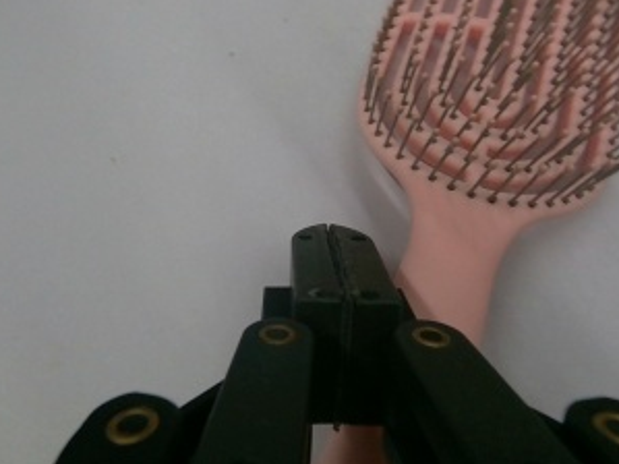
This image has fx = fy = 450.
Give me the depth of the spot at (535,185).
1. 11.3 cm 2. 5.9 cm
1.
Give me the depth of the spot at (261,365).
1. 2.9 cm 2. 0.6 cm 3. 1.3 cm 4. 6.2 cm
4.
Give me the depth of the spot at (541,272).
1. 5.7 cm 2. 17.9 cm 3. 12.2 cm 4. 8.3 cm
3.
